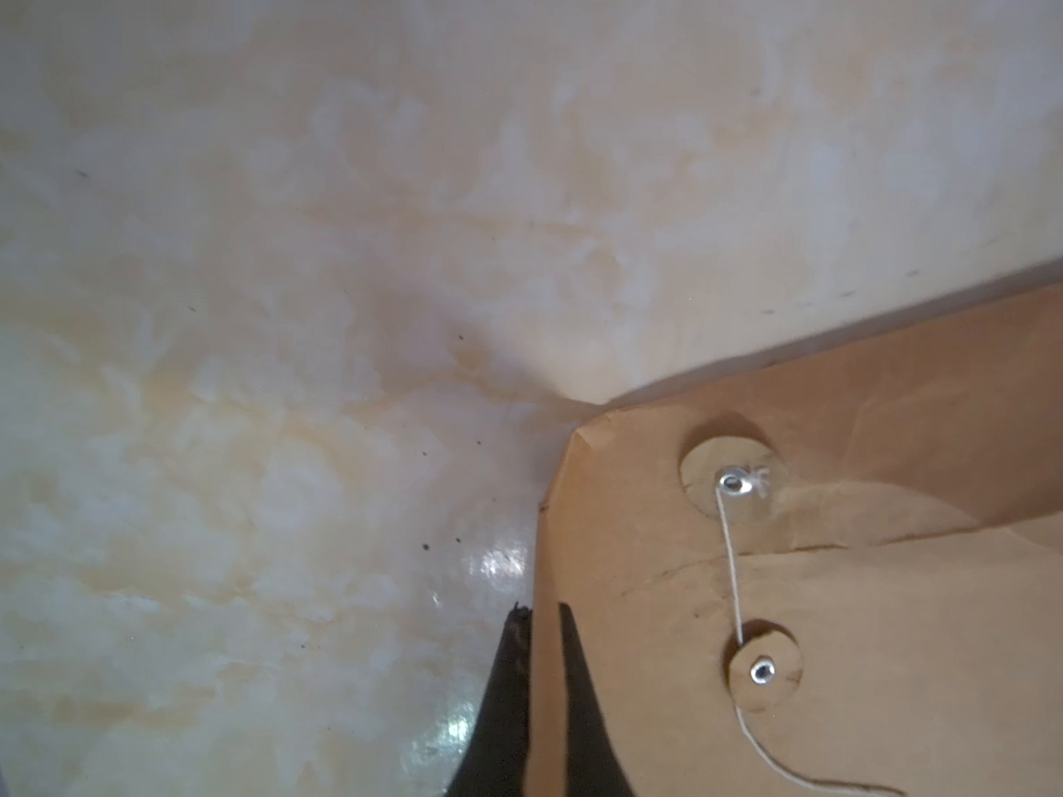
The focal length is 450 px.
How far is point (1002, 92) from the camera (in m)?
0.08
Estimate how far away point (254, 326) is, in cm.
10.2
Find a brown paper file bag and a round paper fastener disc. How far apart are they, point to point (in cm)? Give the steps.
Brown paper file bag: at (954, 554), depth ≈ 11.0 cm
Round paper fastener disc: at (763, 673), depth ≈ 12.3 cm
Difference across the image ≈ 5.4 cm
Depth difference = 12.3 − 11.0 = 1.3 cm
Distance = √(difference across the image² + depth difference²) = √(5.4² + 1.3²) = 5.6 cm
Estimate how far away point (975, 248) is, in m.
0.09
